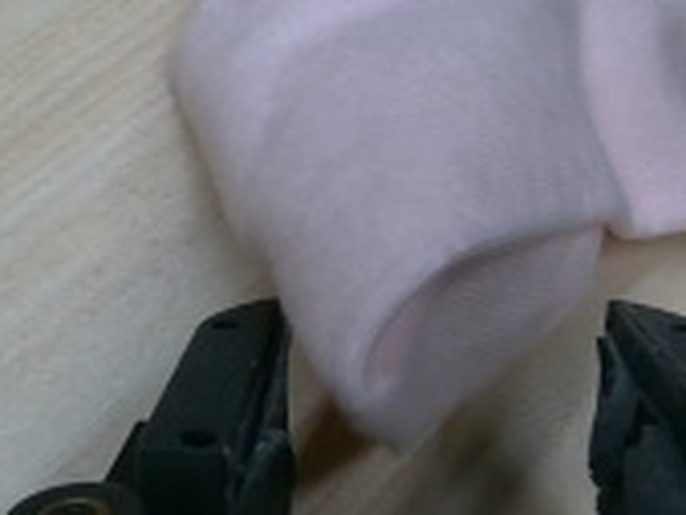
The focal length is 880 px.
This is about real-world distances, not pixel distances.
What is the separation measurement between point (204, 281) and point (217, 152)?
0.03 m

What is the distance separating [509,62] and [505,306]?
29 mm

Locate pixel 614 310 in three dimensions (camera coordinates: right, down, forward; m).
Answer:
(0.029, 0.006, 0.094)

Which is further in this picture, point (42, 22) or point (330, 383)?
point (42, 22)

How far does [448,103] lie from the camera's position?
9.7cm

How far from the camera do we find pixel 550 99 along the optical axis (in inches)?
4.04

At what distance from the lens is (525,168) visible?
0.10 metres

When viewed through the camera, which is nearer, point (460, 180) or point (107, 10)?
point (460, 180)

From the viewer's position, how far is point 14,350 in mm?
119

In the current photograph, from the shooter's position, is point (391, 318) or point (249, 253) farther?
point (249, 253)

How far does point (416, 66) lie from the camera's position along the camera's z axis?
0.10 m

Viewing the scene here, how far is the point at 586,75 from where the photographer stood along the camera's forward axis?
0.12 meters

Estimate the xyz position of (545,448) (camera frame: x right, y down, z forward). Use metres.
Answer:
(0.028, 0.026, 0.118)

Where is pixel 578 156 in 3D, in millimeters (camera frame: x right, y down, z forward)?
(27, -11, 101)

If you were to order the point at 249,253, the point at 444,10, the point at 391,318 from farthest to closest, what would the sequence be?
the point at 249,253, the point at 444,10, the point at 391,318

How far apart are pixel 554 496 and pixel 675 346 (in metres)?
0.04

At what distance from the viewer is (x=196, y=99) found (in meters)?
0.12

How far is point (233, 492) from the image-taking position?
0.229ft

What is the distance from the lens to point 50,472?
0.11 meters

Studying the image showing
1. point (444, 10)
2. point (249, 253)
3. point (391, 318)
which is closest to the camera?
point (391, 318)

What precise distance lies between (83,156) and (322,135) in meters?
0.05

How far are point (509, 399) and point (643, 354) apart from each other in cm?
3.8

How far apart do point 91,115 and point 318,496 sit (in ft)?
0.22
